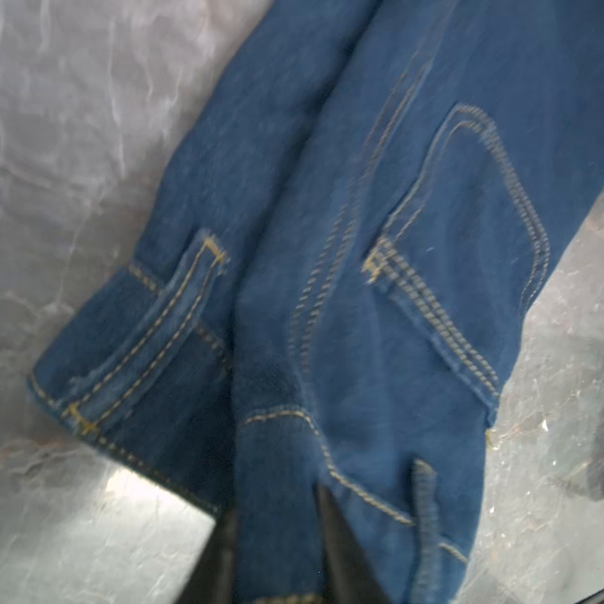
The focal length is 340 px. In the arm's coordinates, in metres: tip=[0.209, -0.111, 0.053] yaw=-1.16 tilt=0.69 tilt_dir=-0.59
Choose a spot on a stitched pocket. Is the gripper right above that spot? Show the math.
Stitched pocket: pixel (457, 258)
Spot straight below the gripper: (226, 443)
Error right in the picture ≈ 0.125 m
Error up in the picture ≈ 0.061 m
Picture right, in the arm's axes = (cos(yaw), sin(yaw)) = (cos(-1.16), sin(-1.16)) = (0.399, -0.917)
Picture up, in the arm's axes = (-sin(yaw), cos(yaw)) = (0.917, 0.399)
Move = error right × picture right + error up × picture up = 0.125 × (0.399, -0.917) + 0.061 × (0.917, 0.399) = (0.106, -0.090) m
Target = tip + move = (0.209, -0.111) + (0.106, -0.090) = (0.315, -0.201) m
Length of the move = √(0.106² + (-0.090)²) = 0.139 m
Lined up (within 0.02 m)? 0.139 ≥ 0.02, so no
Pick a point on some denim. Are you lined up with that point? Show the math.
Denim: pixel (460, 129)
Spot straight below the gripper: (226, 443)
Error right in the picture ≈ 0.121 m
Error up in the picture ≈ 0.121 m
Picture right, in the arm's axes = (cos(yaw), sin(yaw)) = (cos(-1.16), sin(-1.16)) = (0.399, -0.917)
Picture up, in the arm's axes = (-sin(yaw), cos(yaw)) = (0.917, 0.399)
Move = error right × picture right + error up × picture up = 0.121 × (0.399, -0.917) + 0.121 × (0.917, 0.399) = (0.159, -0.063) m
Target = tip + move = (0.209, -0.111) + (0.159, -0.063) = (0.368, -0.174) m
Length of the move = √(0.159² + (-0.063)²) = 0.171 m
Lined up (within 0.02 m)? 0.171 ≥ 0.02, so no
